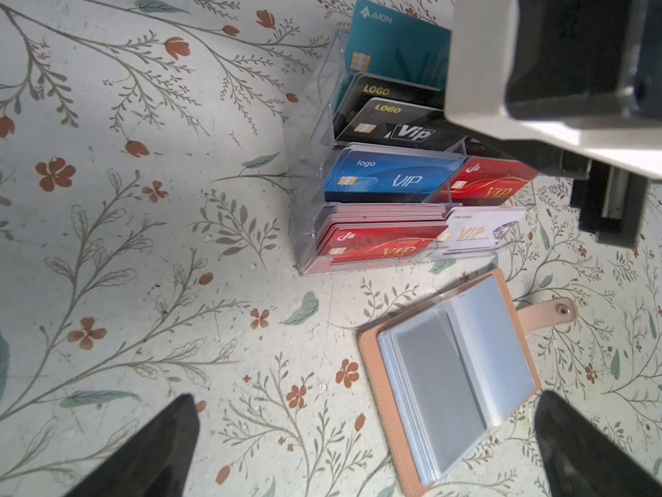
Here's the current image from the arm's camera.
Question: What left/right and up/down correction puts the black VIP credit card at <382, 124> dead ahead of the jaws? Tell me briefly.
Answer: Just 13 mm to the right and 43 mm up.

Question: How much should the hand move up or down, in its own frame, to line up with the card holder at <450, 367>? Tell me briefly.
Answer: Move the gripper 119 mm down.

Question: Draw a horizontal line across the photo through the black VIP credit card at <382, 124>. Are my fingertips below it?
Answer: Yes.

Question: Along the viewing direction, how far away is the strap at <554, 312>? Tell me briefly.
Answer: Somewhere near 311 mm.

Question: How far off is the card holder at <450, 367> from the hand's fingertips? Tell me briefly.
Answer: I estimate 180 mm.

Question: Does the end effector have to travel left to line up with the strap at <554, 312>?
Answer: No.

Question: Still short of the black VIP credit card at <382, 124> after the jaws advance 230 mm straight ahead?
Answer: No.

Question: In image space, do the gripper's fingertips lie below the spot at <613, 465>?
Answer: No.

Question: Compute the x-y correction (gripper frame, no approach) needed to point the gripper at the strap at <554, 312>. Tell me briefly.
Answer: You'd move 177 mm to the right and 124 mm down.

